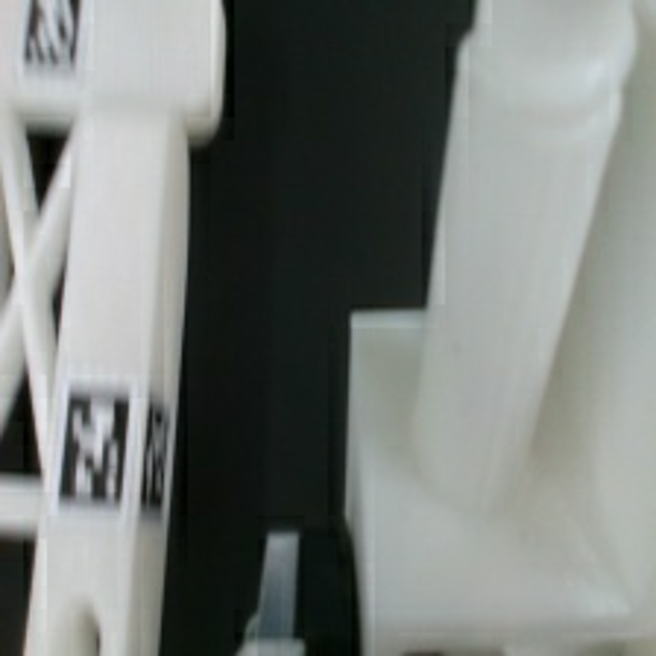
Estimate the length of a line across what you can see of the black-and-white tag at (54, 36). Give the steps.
True size ~ 1.9 cm
Edges: (27, 36), (77, 36)
Size in pixels = 77 - 27 = 50 px
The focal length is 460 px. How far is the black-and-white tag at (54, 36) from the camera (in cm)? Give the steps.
Distance from the camera = focal length * true size / size in pixels = 460 * 1.9 / 50 = 17.5 cm
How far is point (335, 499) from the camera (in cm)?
17.1
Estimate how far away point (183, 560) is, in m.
0.168
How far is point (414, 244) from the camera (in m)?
0.186
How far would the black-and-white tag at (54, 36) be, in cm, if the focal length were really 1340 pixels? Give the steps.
Distance from the camera = focal length * true size / size in pixels = 1340 * 1.9 / 50 = 50.9 cm
